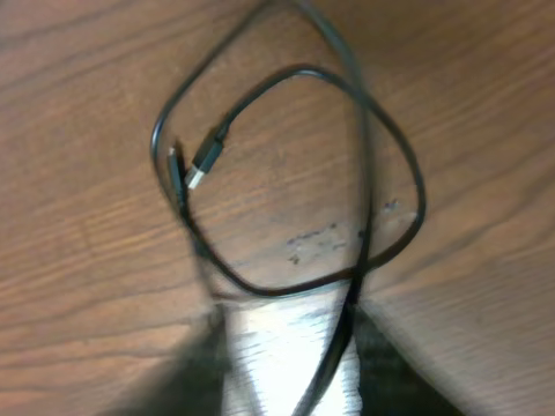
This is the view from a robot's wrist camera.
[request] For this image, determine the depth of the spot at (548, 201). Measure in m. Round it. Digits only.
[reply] 0.21
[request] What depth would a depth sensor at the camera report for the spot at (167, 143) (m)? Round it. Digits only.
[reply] 0.24
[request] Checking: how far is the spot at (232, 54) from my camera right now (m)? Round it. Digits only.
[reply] 0.23
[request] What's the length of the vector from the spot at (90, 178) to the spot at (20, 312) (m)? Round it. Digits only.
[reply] 0.12
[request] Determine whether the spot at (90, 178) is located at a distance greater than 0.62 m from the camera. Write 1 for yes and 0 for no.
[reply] 0
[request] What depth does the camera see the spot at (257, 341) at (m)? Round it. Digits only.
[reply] 0.25
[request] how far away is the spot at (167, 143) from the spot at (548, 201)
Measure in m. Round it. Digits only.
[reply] 0.23
